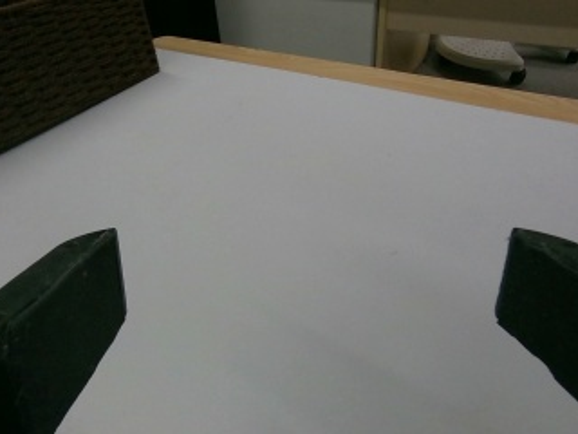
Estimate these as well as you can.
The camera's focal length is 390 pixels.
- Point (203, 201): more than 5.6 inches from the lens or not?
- Yes
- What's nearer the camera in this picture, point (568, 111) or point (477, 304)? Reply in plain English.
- It's point (477, 304).
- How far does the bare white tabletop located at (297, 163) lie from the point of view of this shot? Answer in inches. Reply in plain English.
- It's 13.6 inches away.
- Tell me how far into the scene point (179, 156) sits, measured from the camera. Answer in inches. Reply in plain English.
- Its depth is about 14.6 inches.
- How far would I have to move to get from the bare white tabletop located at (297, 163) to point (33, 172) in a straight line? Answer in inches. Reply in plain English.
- 10.2 inches
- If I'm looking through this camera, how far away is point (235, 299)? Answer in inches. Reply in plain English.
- Roughly 9.6 inches from the viewpoint.
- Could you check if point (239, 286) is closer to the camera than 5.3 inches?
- No
